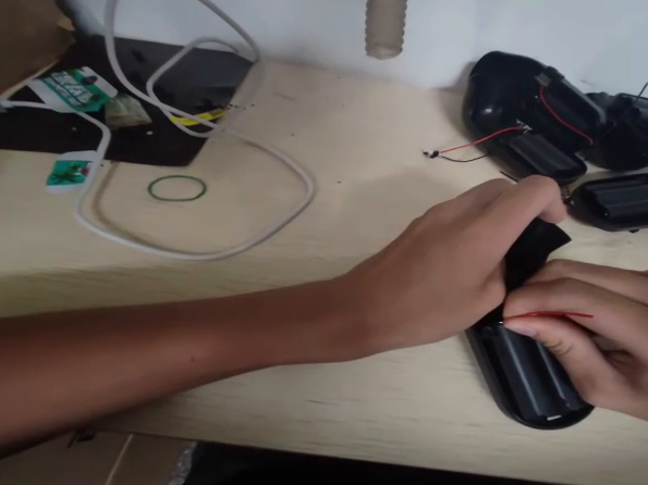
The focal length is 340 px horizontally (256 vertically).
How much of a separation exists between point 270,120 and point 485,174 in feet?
0.605

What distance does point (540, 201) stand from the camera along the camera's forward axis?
5.14 inches

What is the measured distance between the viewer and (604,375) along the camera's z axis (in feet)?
0.381

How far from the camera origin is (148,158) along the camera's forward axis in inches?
10.78

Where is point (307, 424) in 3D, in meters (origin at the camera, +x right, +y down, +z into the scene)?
(-0.008, 0.111, 0.154)

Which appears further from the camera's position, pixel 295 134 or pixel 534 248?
pixel 295 134

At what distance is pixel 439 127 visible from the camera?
30.3 centimetres

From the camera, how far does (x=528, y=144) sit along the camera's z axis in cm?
24.5

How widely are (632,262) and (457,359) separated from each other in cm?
16.4

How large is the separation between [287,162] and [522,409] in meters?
0.251

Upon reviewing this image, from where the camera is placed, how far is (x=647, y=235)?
0.720 ft

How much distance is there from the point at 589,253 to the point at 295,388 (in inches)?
8.73

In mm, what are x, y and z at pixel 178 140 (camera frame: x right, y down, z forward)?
(-103, -100, 285)

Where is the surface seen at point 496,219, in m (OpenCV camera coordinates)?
(0.069, -0.012, 0.128)

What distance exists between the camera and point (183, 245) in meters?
0.221

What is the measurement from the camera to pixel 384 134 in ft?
0.966

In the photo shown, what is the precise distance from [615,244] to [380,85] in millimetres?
284

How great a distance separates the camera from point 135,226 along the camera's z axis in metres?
0.232

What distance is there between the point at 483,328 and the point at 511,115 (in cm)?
25.3
